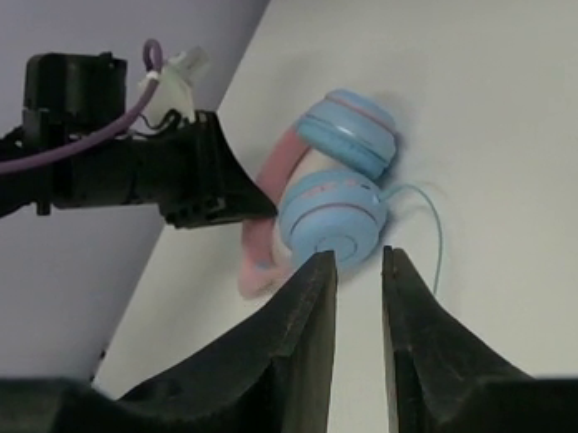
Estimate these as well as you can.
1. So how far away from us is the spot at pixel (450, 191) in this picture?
498 millimeters
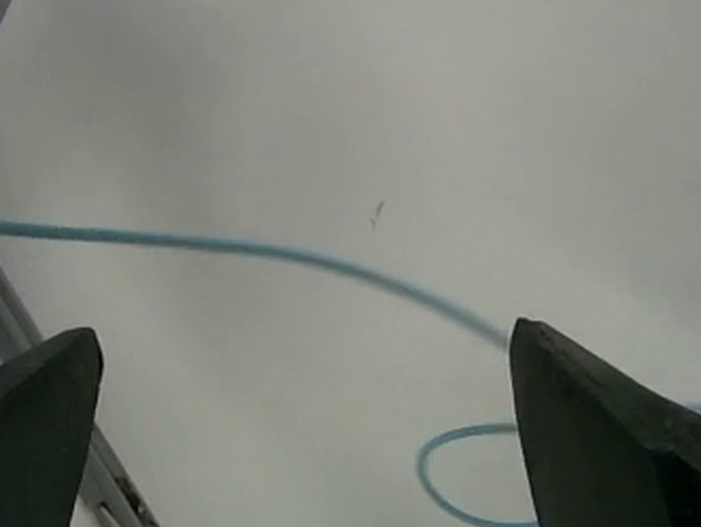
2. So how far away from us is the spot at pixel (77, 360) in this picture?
135 millimeters
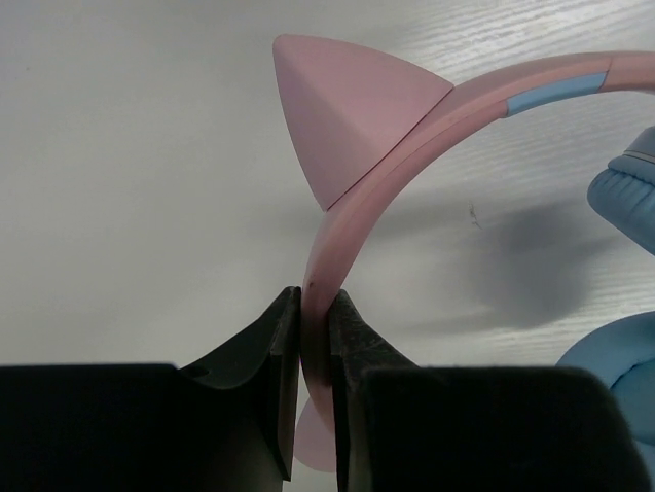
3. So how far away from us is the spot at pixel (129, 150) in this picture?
278 millimeters
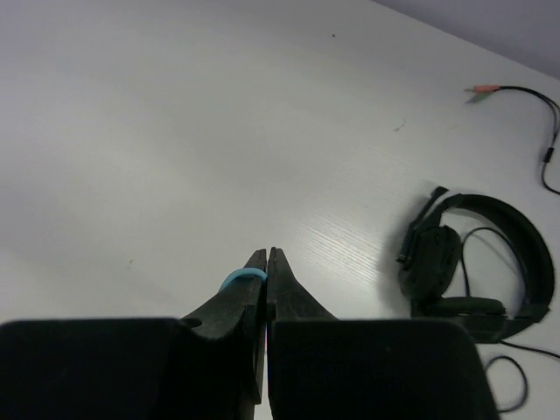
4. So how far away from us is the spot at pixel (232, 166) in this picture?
442 millimeters
